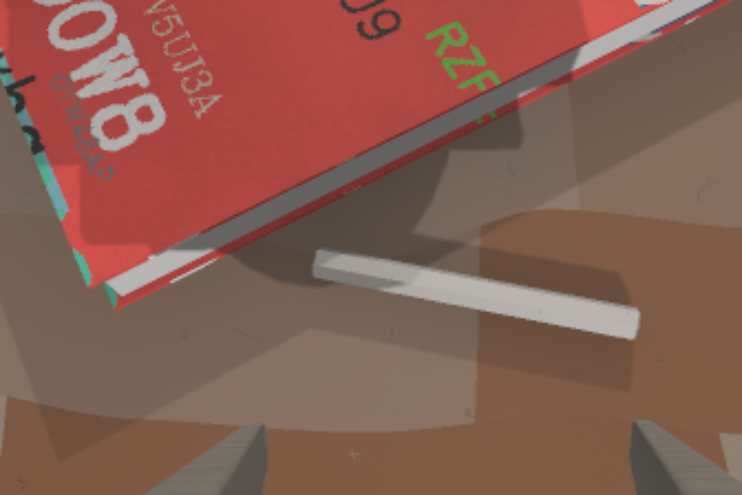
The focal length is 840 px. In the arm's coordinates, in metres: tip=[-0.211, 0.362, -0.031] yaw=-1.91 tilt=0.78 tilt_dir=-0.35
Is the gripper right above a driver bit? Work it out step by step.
Driver bit: pixel (478, 292)
Going straight down, the gripper lands at: (446, 474)
Gap right in the picture ≈ 0.005 m
Gap up in the picture ≈ 0.030 m
Picture right, in the arm's axes = (cos(yaw), sin(yaw)) = (cos(-1.91), sin(-1.91)) = (-0.333, -0.943)
Picture up, in the arm's axes = (-sin(yaw), cos(yaw)) = (0.943, -0.333)
Move = gap right × picture right + gap up × picture up = 0.005 × (-0.333, -0.943) + 0.030 × (0.943, -0.333) = (0.027, -0.015) m
New position = tip + move = (-0.211, 0.362) + (0.027, -0.015) = (-0.184, 0.347) m
Distance to move = √(0.027² + (-0.015)²) = 0.031 m
Lined up (within 0.02 m)? 0.031 ≥ 0.02, so no
